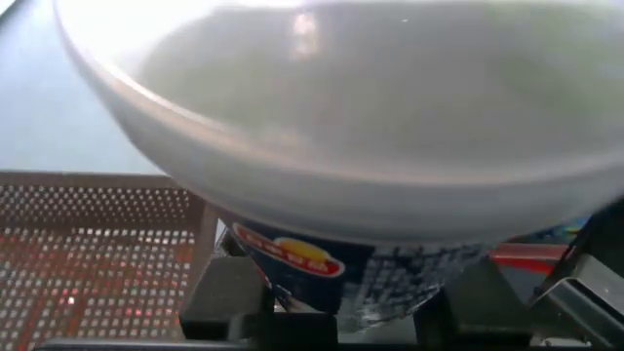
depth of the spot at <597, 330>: 38.9 centimeters
